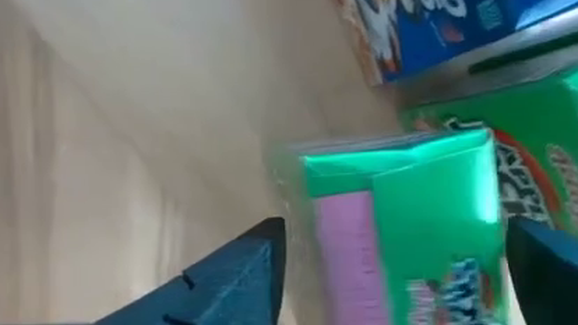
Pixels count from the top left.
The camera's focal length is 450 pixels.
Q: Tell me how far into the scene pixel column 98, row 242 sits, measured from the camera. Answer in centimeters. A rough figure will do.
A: 25 cm
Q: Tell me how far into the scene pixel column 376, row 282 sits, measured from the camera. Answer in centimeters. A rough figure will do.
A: 9 cm
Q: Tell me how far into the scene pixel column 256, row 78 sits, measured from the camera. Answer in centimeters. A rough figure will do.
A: 21 cm
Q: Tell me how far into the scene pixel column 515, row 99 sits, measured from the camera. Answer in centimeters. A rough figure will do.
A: 13 cm
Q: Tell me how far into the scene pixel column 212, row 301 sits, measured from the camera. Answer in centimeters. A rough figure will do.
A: 7 cm
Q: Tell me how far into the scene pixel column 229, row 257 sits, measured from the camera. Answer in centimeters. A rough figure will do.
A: 8 cm
